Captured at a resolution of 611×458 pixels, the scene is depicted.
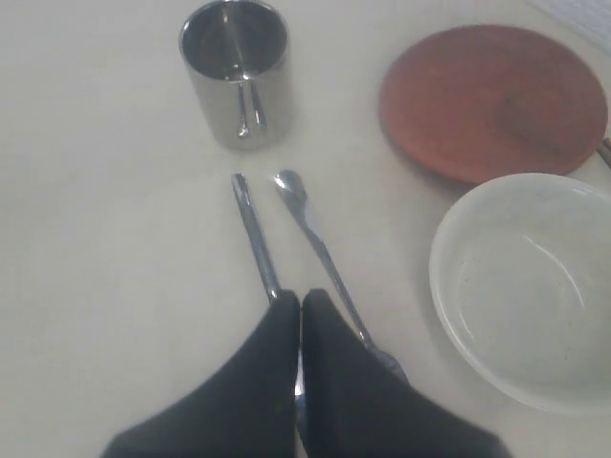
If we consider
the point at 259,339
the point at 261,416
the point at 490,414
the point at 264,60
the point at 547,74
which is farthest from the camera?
the point at 547,74

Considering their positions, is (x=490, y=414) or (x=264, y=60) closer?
(x=490, y=414)

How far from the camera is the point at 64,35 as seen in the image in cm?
40.1

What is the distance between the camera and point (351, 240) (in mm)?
314

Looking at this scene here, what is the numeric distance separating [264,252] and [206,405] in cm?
24.6

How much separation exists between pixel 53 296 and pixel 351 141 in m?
0.23

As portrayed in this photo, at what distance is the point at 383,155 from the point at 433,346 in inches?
5.40

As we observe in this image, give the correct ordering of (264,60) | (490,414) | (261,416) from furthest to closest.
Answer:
1. (264,60)
2. (490,414)
3. (261,416)

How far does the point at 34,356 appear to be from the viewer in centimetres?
28.7

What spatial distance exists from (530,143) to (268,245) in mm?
202

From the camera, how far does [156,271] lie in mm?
309

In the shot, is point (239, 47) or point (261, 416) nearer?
point (261, 416)

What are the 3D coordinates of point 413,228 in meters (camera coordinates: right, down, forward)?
(0.074, 0.014, 0.316)

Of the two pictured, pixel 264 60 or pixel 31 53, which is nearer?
pixel 264 60

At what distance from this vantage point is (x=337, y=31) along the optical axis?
1.302 feet

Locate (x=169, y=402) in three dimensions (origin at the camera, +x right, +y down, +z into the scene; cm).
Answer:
(-7.8, 11.2, 27.4)

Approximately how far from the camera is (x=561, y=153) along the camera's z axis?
33.6 cm

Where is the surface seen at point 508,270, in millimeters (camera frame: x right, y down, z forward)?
(125, 38, 289)

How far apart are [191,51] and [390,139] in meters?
0.15

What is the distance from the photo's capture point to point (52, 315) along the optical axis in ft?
0.98

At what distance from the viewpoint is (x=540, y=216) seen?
0.917 ft

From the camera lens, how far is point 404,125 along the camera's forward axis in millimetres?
352

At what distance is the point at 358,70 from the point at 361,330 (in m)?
0.21
